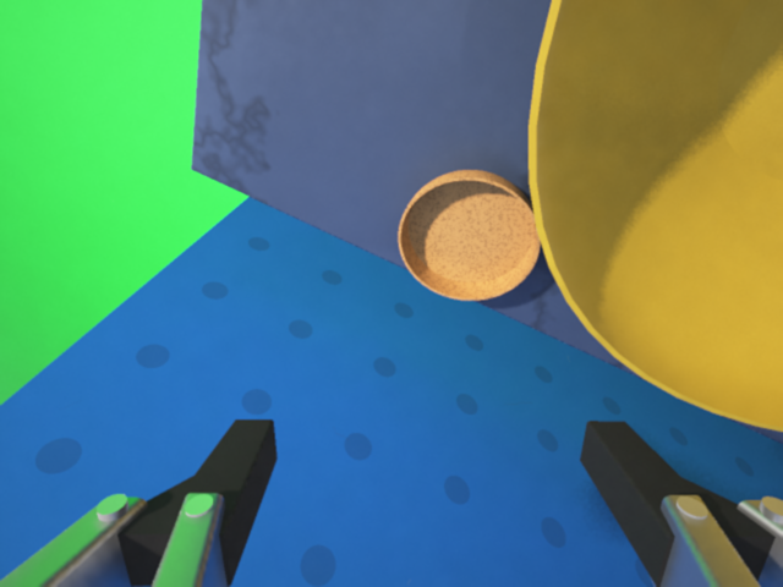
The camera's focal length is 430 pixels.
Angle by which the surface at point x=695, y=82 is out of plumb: 63°
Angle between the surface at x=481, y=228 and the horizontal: 0°
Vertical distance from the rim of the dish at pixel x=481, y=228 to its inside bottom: 1.1 cm
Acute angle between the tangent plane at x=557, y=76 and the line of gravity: 28°
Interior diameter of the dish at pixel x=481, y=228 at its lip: 5.9 cm
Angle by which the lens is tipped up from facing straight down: 39°
